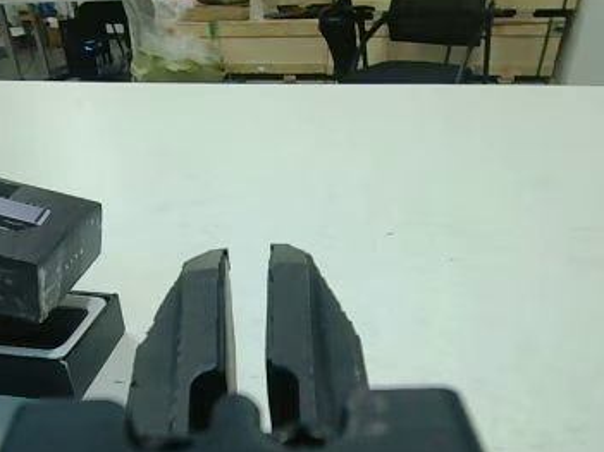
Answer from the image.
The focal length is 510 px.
Query: How far off is the spot at pixel (546, 165) from the spot at pixel (568, 251) (cm)?
Result: around 13.5cm
Query: how far the spot at pixel (264, 157) from the spot at pixel (482, 370)
Give it in cm.
Result: around 27.9cm
Query: Which lies at a shorter distance from the camera: the spot at pixel (169, 112) or the spot at pixel (283, 2)?
Result: the spot at pixel (169, 112)
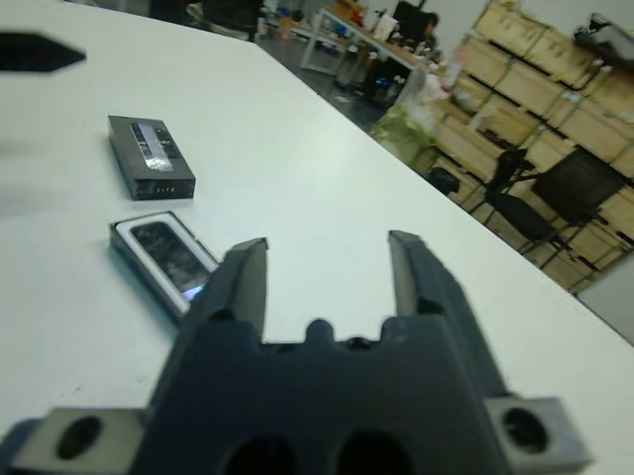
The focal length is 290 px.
Query: How far off is the spot at pixel (358, 205) from the spot at pixel (510, 44) (cm)?
Result: around 285.1cm
Query: how far the spot at pixel (506, 295) from the spot at pixel (594, 222)
Give it in cm.
Result: around 245.1cm
Query: Which lies at a shorter distance from the camera: the spot at pixel (358, 205) or the spot at pixel (552, 48)?
Result: the spot at pixel (358, 205)
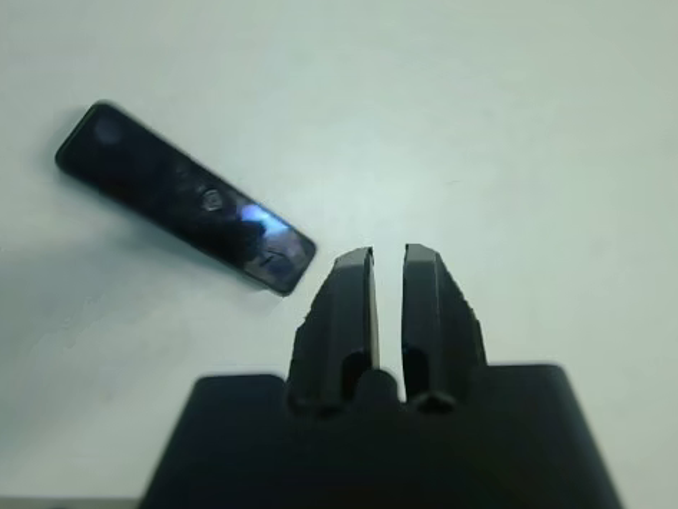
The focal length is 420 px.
Query: How far off is the spot at pixel (103, 280) from the spot at pixel (92, 93) (cm)?
Result: around 6.5cm
Query: how far the spot at pixel (380, 135) from the spot at pixel (264, 357)
Give it in cm.
Result: around 11.7cm
Query: Which lies at a shorter distance from the camera: the spot at pixel (523, 245) or the spot at pixel (380, 135)?
Result: the spot at pixel (380, 135)
